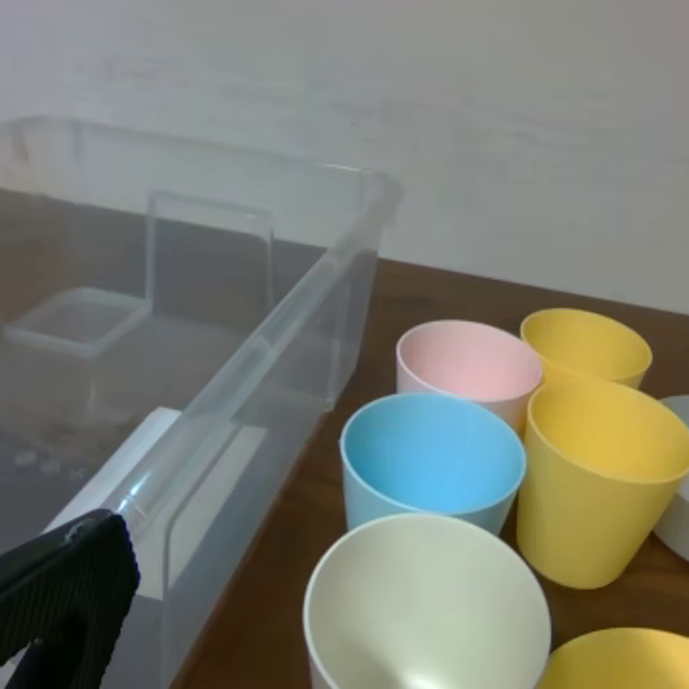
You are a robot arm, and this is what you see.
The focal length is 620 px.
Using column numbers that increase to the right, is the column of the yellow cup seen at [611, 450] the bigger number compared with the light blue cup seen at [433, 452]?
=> Yes.
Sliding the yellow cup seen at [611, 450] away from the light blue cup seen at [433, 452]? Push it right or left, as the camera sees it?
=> Right.
